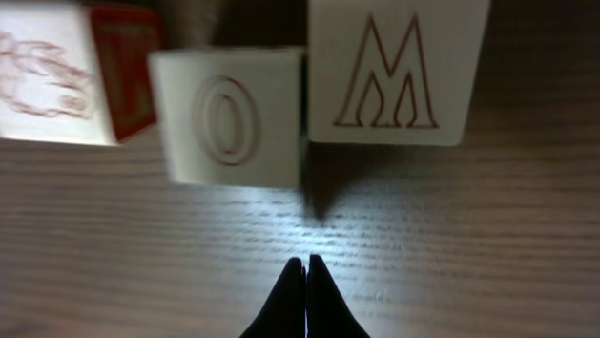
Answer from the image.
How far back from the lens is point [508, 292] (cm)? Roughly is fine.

~11cm.

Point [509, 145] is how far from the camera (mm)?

~89mm.

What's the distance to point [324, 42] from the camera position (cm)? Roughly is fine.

~6cm.

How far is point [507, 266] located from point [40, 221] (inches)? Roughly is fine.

~7in.

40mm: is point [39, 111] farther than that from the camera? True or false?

True.

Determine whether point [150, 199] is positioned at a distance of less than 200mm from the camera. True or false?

True.

